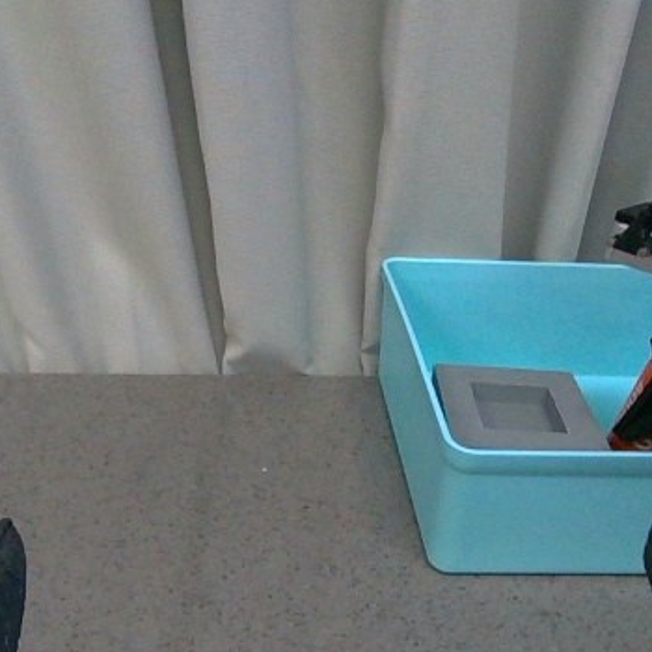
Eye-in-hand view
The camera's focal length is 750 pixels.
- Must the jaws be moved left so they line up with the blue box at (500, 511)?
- no
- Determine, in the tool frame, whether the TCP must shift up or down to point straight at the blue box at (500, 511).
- down
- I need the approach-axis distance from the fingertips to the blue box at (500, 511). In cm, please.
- 24.3 cm
